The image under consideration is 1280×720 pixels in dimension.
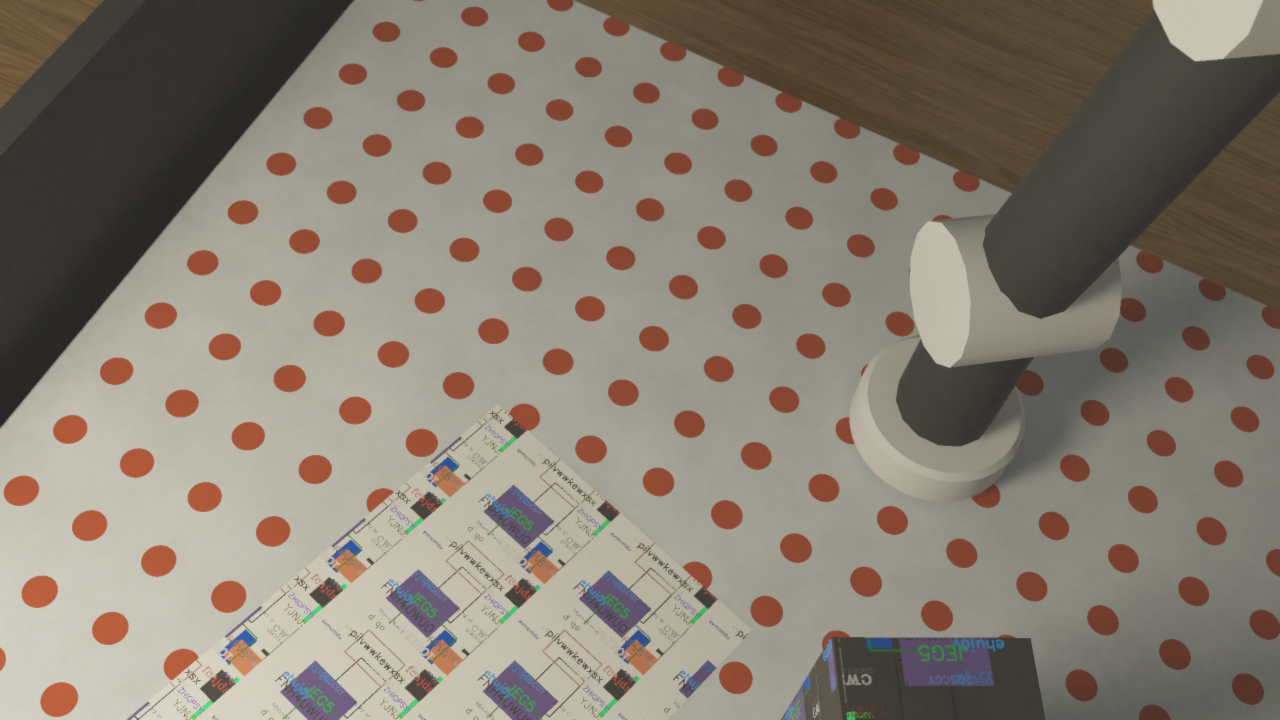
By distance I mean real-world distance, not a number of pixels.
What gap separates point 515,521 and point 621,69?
0.367 m

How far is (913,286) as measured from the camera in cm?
89.5

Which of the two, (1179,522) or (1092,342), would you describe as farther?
(1179,522)

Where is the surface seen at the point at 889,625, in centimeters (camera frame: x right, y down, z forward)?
(14.8, 15.7, 93.7)

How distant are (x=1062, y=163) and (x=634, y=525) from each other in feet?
1.147

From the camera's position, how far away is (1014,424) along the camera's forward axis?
0.980 metres

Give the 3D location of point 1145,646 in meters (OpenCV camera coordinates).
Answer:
(0.304, 0.172, 0.951)

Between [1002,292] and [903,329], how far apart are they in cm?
22.4

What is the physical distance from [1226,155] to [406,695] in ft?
5.463

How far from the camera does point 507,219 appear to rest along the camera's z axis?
1.057m

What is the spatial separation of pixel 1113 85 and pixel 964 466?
33.0cm

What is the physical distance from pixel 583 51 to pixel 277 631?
481mm

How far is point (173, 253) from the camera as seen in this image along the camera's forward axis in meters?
1.011

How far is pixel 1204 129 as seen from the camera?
0.659 m

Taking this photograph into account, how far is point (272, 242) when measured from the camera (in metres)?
1.024

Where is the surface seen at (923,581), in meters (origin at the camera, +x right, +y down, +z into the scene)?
(0.171, 0.134, 0.955)

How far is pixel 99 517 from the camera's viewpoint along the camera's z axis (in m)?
0.912

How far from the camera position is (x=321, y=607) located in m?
0.900

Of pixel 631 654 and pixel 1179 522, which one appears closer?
pixel 631 654

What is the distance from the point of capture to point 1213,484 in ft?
3.334
